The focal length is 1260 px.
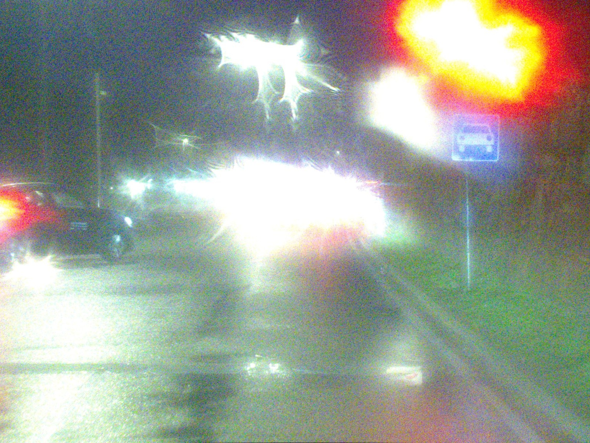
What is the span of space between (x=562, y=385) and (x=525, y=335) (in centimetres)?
263

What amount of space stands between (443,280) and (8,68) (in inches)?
468

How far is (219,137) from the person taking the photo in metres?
77.1

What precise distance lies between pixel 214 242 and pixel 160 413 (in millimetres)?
68755

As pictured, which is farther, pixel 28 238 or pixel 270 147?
pixel 270 147

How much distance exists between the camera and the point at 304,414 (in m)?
8.54

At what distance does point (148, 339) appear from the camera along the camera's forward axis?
12.5 metres

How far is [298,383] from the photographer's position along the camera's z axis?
1008 centimetres

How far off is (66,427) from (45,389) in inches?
58.1

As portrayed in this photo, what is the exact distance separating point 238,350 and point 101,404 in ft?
10.4

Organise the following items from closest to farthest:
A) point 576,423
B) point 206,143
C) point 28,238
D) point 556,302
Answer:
point 576,423 < point 556,302 < point 28,238 < point 206,143

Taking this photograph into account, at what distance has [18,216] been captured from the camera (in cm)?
2296

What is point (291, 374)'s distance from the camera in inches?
405

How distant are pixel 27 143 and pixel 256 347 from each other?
1528 cm

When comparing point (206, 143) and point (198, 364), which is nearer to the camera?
point (198, 364)

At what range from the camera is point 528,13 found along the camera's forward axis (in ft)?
52.5

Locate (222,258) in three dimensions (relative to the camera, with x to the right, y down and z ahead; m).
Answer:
(-4.40, 2.24, 77.20)

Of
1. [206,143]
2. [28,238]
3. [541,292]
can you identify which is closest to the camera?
[541,292]

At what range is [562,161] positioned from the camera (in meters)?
16.2

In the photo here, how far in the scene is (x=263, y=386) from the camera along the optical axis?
9.99 meters

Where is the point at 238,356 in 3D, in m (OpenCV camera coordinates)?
(-0.52, 1.22, 11.56)

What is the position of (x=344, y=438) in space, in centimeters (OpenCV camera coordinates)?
(31, 134, 786)

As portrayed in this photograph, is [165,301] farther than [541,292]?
Yes
